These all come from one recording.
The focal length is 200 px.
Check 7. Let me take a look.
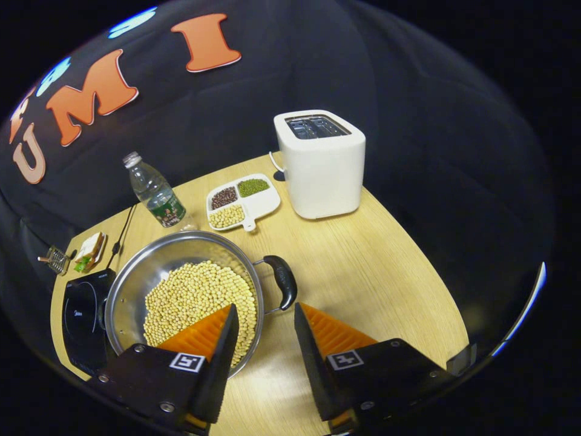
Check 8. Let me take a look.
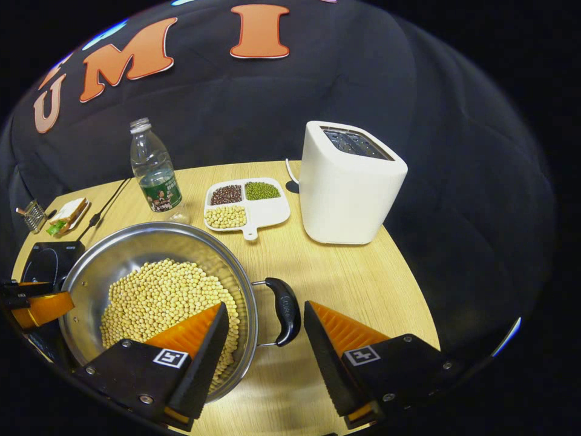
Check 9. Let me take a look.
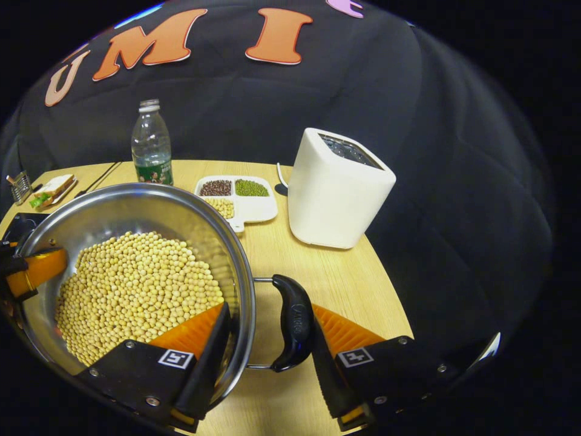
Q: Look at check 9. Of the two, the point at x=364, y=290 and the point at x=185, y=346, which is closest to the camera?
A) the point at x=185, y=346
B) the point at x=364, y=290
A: A
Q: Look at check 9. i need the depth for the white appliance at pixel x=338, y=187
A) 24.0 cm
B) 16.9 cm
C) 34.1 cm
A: A
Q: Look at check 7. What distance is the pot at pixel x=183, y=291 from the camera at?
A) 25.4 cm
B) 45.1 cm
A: A
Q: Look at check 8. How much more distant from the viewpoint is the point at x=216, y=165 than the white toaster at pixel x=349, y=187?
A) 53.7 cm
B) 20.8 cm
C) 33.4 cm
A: C
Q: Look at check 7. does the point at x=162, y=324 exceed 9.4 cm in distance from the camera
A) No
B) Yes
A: B
